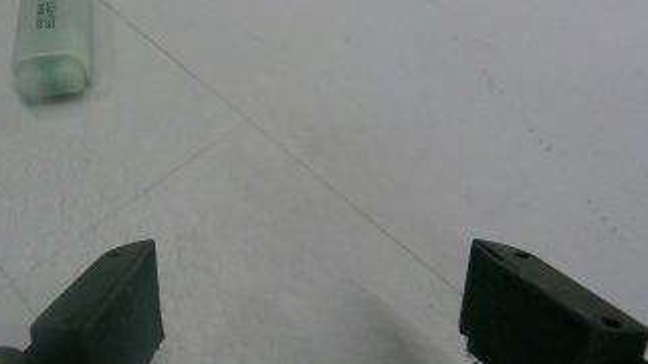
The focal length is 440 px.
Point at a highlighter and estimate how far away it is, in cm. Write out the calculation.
Location: (51, 45)
Endpoints: (15, 50), (91, 50)
Apparent size = 91 - 15 = 76 px
Real size ≈ 2.5 cm
Distance from the camera = focal length * real size / apparent size = 440 * 2.5 / 76 = 14.5 cm
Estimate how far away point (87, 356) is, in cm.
6.4
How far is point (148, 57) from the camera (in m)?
0.172
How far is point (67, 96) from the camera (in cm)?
16.1
